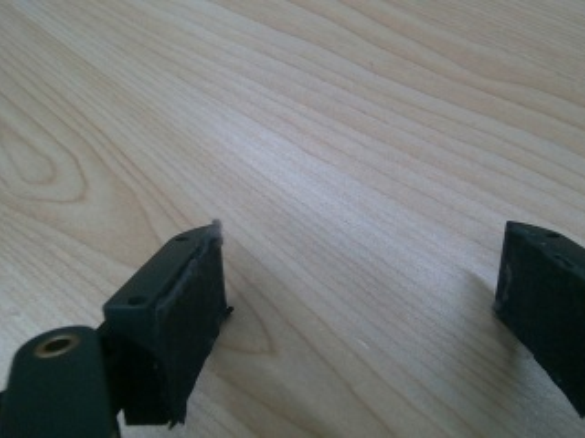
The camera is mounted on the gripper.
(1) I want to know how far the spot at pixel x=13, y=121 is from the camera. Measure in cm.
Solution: Roughly 14.8cm from the viewpoint.
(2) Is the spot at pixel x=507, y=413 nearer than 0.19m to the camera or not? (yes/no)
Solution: yes
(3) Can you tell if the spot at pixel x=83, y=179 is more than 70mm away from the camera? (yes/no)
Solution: yes
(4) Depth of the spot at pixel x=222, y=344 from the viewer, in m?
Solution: Maybe 0.103m.
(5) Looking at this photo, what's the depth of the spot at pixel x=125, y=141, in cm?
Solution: 14.0cm.
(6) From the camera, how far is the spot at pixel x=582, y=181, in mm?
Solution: Maybe 118mm.
